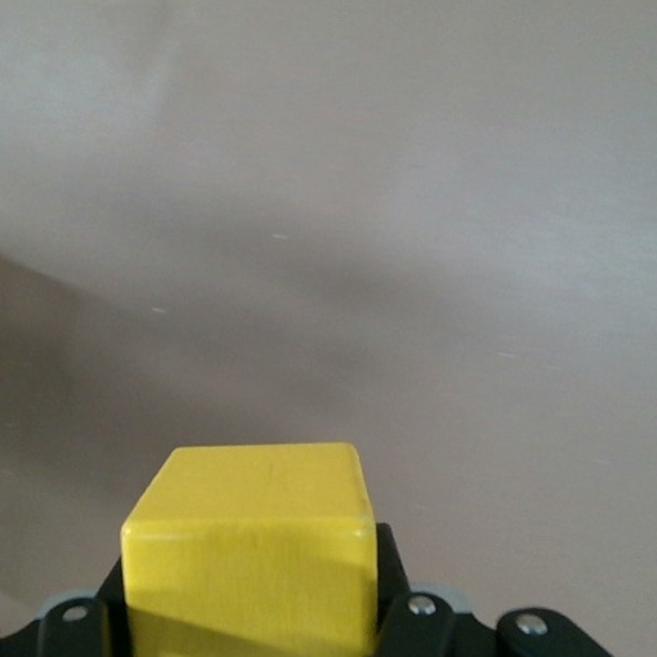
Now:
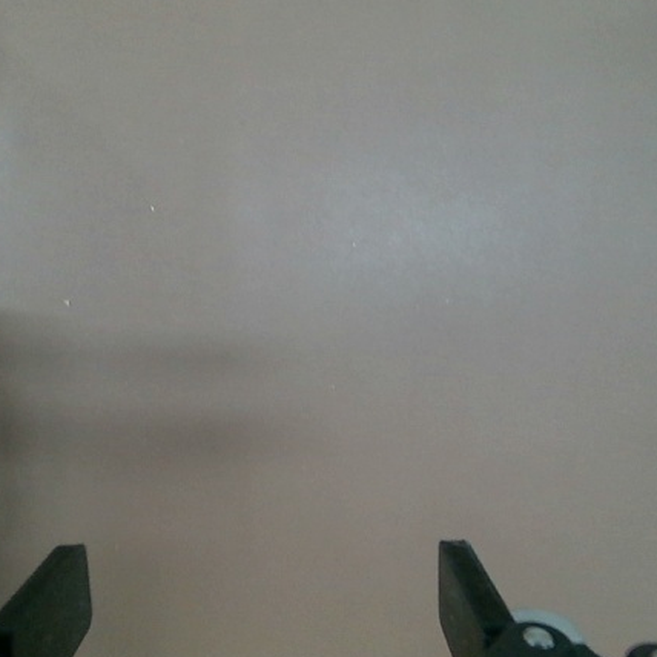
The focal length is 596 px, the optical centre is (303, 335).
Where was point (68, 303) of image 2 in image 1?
[161, 311]
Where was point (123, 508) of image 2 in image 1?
hidden
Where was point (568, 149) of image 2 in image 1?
out of view
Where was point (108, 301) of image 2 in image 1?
[202, 323]
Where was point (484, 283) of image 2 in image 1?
out of view
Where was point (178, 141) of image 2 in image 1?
[333, 167]
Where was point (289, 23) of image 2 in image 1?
[515, 54]
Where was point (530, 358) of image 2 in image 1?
out of view
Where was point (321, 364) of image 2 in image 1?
[417, 476]
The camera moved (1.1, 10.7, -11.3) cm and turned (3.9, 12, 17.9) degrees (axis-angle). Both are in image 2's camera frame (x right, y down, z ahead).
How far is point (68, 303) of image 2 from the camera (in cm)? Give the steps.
Same point in image 1: (161, 311)
Lens distortion: small
With the camera's turn undone = (161, 311) rotated by (-3.9, -12, -17.9) degrees = (28, 420)
Parallax in y = 420 - 303 = 117 px
Pixels from centre = 420 - 335 = 85 px
Depth = (focal length * move down - pixels from centre * move ahead) / parallax = (596 * 10.7 - 85 * (-11.3)) / 117 = (6377.2 - (-960.5)) / 117 = 7337.7 / 117 = 62.7 cm
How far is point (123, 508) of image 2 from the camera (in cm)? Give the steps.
Same point in image 1: hidden, so can't triangulate
Depth ~ 65.2 cm
